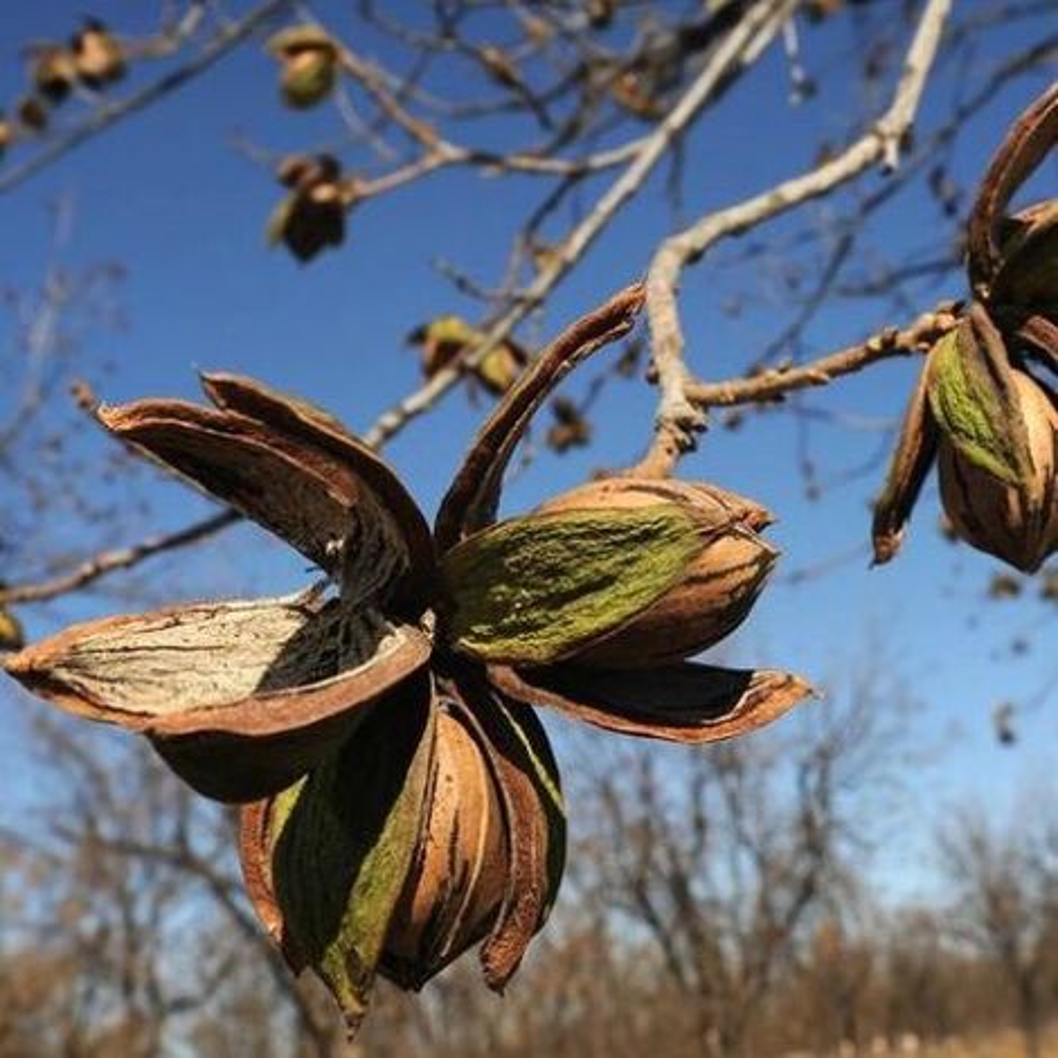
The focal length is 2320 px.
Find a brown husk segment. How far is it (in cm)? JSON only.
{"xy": [354, 847], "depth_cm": 31.1}
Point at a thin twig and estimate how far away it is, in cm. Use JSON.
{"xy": [827, 363], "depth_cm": 39.2}
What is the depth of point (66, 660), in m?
0.306
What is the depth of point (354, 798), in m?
0.314
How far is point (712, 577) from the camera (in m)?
0.315
